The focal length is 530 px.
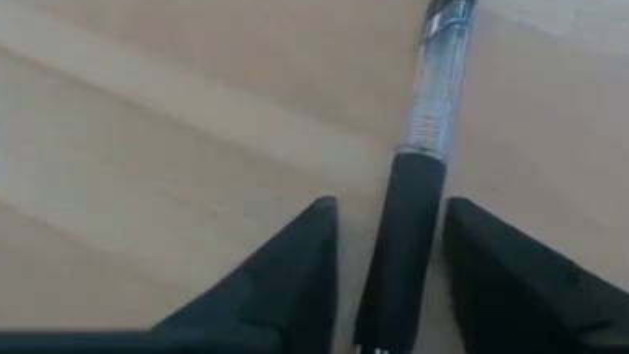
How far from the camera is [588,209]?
10.9 cm

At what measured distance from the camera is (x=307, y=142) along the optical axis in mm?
116

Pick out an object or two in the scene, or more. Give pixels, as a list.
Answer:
- clear barrel [433,93]

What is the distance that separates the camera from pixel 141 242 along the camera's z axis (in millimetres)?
109

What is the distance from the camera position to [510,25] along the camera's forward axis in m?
0.128

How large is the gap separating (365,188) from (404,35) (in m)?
0.042

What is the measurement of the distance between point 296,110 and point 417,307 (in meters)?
0.054

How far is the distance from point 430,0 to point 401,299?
7.5 centimetres

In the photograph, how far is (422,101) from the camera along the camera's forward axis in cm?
11.4

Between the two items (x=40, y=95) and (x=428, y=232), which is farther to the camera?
(x=40, y=95)

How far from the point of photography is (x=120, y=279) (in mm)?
106

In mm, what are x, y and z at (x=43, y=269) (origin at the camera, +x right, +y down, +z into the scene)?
(-53, 18, 107)

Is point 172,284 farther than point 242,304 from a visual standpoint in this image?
Yes

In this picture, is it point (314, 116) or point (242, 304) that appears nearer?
point (242, 304)

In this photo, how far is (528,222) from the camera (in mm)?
108

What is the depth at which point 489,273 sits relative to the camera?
72 mm

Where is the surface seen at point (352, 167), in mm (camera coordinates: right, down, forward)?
(8, -2, 114)

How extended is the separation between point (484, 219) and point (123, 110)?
0.082 meters
